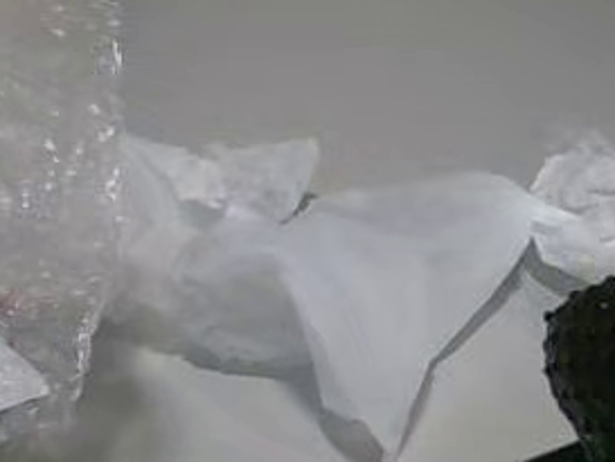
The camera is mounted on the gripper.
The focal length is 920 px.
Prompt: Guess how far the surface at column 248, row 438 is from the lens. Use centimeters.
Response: Somewhere near 19 cm.

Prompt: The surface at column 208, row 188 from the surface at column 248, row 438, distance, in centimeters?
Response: I get 9 cm.

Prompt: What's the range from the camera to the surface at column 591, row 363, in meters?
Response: Approximately 0.10 m.

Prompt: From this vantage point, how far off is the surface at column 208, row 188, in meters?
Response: 0.26 m, roughly.

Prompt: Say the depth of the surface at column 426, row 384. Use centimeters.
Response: Roughly 21 cm from the viewpoint.

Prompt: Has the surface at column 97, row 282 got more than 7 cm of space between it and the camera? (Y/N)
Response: Y

